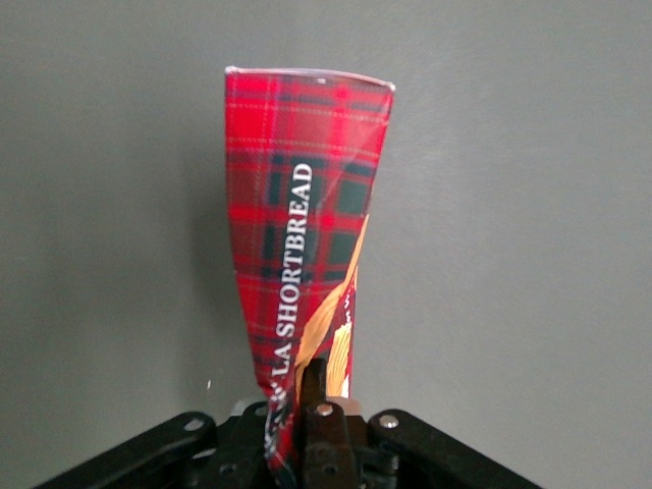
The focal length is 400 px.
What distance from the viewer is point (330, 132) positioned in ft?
0.295

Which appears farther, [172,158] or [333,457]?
[172,158]

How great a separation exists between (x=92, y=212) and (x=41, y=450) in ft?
0.586

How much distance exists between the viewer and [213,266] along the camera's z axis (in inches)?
10.49

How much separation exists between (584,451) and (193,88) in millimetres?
404

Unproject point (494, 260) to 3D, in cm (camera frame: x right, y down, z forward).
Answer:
(11.9, 0.7, 28.3)

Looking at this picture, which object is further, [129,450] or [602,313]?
[602,313]

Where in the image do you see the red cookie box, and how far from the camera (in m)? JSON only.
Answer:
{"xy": [301, 205], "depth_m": 0.092}

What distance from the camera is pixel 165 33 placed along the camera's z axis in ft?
0.780

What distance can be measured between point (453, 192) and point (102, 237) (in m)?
0.237

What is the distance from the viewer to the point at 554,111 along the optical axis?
0.266 metres

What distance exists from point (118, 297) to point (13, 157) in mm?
107

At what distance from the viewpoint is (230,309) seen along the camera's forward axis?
0.273m

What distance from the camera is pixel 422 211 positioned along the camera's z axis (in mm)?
272

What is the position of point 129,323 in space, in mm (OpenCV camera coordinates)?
(-137, 50, 270)

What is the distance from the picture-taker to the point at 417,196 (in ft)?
0.884

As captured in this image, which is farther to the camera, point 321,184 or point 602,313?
point 602,313

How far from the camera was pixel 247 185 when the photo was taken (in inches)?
3.67
